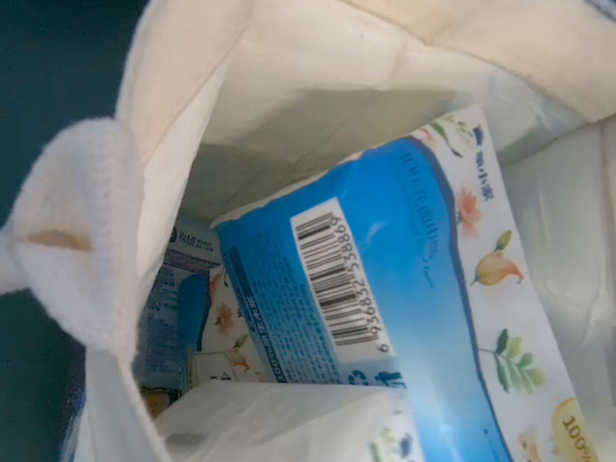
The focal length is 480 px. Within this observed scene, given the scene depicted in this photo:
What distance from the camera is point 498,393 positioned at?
166 millimetres

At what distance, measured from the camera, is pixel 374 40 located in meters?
0.150

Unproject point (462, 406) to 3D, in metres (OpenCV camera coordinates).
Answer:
(0.044, 0.050, 0.158)

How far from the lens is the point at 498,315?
17.0 centimetres

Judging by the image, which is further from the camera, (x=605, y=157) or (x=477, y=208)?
(x=605, y=157)

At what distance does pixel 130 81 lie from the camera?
0.081m

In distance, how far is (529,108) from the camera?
0.190 m

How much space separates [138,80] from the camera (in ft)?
0.268

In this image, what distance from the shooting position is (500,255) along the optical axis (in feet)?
0.566

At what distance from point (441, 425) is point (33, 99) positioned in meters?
0.320

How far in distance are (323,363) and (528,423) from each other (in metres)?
0.068

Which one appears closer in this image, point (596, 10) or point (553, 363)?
point (596, 10)

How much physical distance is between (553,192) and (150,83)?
17.8 centimetres

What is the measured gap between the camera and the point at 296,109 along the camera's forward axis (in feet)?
0.603

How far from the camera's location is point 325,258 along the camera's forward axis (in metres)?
0.152

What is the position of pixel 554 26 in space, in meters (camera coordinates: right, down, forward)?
(0.065, -0.052, 0.153)

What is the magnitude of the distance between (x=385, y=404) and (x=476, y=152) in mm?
79

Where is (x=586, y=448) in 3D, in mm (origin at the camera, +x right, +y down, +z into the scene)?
(93, 72, 192)

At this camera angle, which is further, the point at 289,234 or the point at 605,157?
the point at 605,157

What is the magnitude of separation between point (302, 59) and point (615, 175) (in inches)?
4.86

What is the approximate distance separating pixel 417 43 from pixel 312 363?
0.098m
